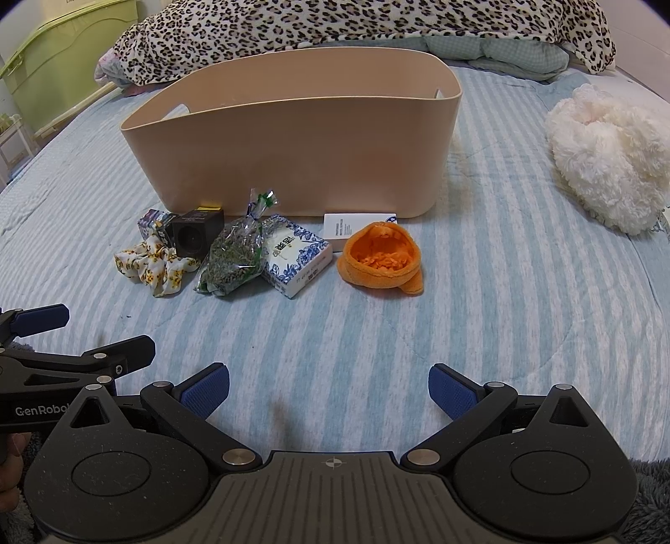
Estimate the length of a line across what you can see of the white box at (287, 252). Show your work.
Actual span ~ 4.9 cm
Endpoints: (266, 280), (306, 229)
Span in pixels = sqrt((306 - 266)**2 + (280 - 229)**2) = 65 px
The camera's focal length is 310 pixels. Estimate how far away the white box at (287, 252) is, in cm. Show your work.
Depth = focal length * actual span / span in pixels = 310 * 4.9 / 65 = 23.4 cm
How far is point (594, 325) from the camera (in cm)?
18.4
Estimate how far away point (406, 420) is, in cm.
17.3
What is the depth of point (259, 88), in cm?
32.9
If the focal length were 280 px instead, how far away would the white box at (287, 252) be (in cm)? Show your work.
Depth = focal length * actual span / span in pixels = 280 * 4.9 / 65 = 21.1 cm
